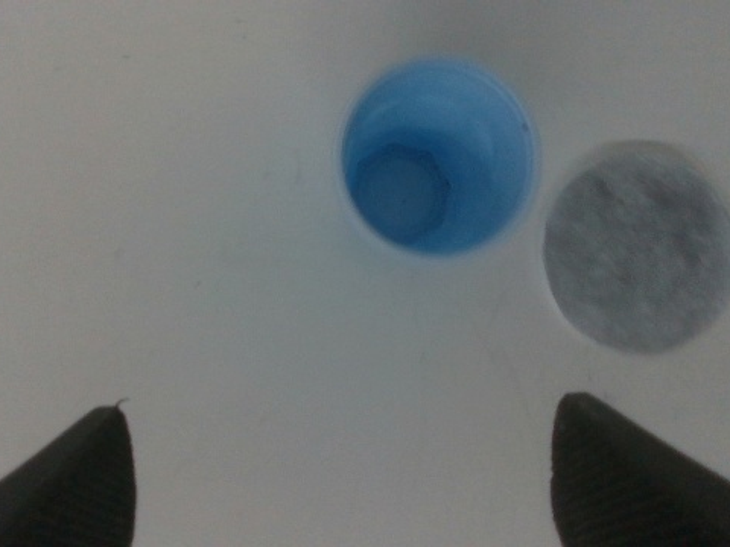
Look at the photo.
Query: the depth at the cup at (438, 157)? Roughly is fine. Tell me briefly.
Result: Approximately 30 cm.
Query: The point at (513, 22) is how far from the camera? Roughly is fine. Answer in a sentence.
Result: It's roughly 32 cm from the lens.
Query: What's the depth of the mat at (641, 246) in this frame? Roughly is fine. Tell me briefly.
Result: 32 cm, roughly.
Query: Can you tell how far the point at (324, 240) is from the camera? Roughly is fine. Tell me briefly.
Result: Somewhere near 31 cm.
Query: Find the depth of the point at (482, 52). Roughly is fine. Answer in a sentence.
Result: The point at (482, 52) sits about 32 cm away.
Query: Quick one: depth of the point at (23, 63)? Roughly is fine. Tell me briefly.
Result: About 30 cm from the camera.
